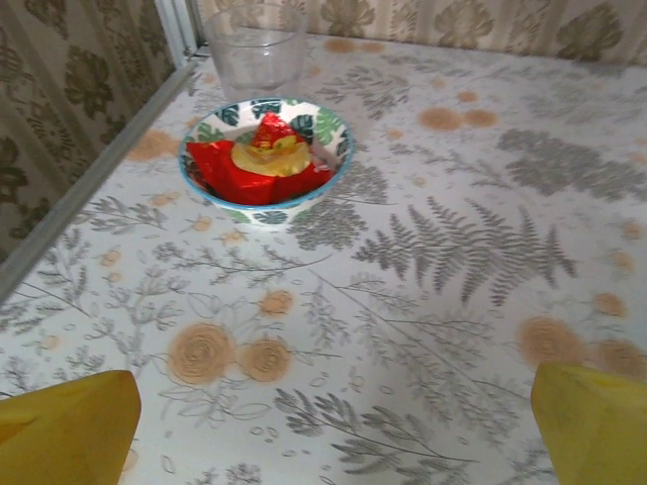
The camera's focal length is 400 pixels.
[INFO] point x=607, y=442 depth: 3in
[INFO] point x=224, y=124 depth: 12in
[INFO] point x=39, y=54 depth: 14in
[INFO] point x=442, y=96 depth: 16in
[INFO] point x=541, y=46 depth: 18in
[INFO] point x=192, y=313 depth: 10in
